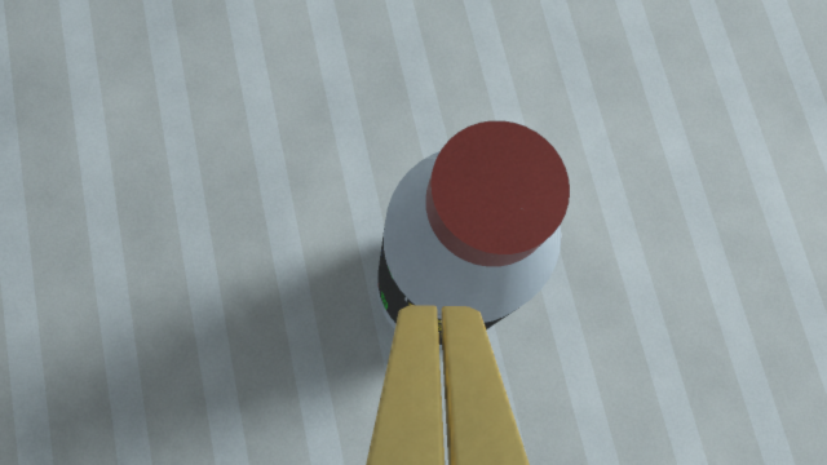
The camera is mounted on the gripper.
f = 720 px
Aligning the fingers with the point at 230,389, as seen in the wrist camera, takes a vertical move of 10.9 centimetres down.
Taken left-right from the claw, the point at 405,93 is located 0.8 centimetres left.
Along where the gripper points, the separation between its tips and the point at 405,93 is 19.5 centimetres.
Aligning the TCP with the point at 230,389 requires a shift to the left.
